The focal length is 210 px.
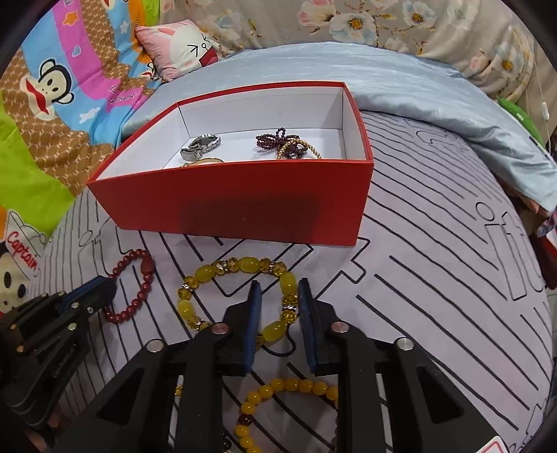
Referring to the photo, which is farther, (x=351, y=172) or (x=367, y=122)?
(x=367, y=122)

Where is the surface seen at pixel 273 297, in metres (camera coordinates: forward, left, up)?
(0.127, 0.004, -0.038)

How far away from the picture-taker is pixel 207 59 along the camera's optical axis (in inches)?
27.99

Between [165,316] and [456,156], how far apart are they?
353mm

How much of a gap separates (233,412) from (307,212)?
0.123m

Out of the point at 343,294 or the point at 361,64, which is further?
the point at 361,64

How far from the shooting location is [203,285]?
137 millimetres

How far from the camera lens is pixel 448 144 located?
215mm

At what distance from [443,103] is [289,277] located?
0.416 m

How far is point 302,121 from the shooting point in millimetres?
244

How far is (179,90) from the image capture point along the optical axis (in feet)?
1.414

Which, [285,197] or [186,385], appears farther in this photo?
[285,197]

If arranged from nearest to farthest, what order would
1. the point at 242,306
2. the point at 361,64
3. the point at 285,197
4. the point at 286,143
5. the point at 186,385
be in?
the point at 186,385, the point at 242,306, the point at 285,197, the point at 286,143, the point at 361,64

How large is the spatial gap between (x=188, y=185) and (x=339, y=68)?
50.2 cm

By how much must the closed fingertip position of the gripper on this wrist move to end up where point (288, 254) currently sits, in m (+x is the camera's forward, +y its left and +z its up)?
(0.015, -0.005, 0.023)

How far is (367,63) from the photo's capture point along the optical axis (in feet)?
1.514

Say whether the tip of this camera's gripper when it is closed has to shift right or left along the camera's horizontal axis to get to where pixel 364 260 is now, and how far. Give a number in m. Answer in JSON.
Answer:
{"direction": "right", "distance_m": 0.054}

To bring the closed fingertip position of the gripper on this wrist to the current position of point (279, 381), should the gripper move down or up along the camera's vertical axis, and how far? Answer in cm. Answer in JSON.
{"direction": "down", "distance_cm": 4.0}

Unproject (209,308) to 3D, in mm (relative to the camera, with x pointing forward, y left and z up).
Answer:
(127, 45, -48)

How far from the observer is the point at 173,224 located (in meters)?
0.155

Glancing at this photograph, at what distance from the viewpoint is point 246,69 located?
456mm

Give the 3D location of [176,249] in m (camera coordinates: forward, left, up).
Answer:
(0.158, 0.083, -0.012)

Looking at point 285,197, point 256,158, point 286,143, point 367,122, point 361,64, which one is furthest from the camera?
point 361,64

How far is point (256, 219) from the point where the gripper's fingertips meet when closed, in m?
0.048

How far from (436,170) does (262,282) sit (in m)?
0.209

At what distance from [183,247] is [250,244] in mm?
55

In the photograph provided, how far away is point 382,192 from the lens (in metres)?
0.167
